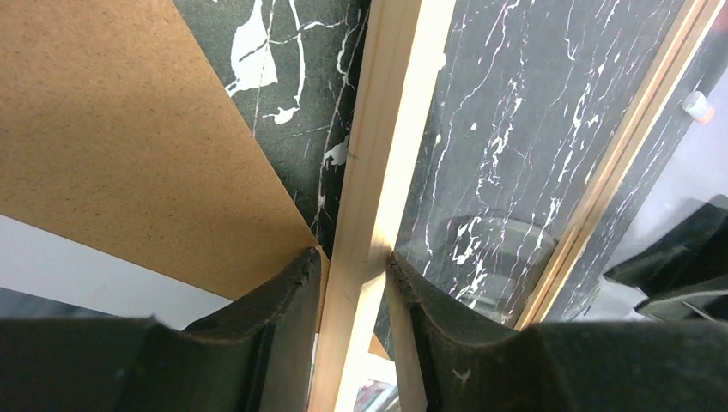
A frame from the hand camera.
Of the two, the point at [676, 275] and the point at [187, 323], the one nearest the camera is the point at [187, 323].
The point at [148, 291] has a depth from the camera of 4.4 inches.
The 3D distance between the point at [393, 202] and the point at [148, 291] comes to 3.4 inches.
